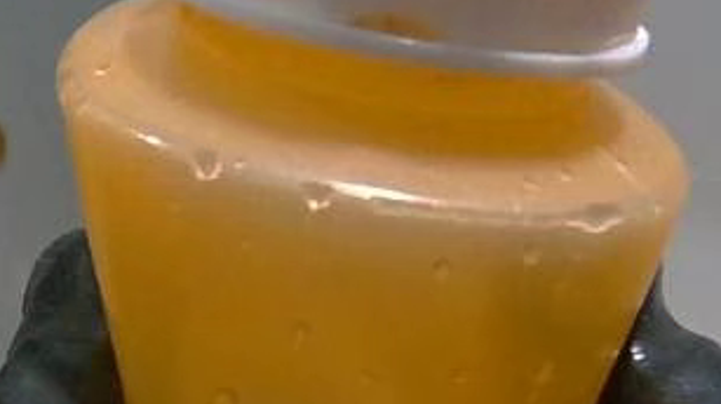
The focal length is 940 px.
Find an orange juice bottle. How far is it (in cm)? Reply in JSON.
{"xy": [376, 203], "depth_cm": 5.7}
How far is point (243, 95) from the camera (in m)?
0.06
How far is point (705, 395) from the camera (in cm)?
6.7
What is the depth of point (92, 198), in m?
0.07
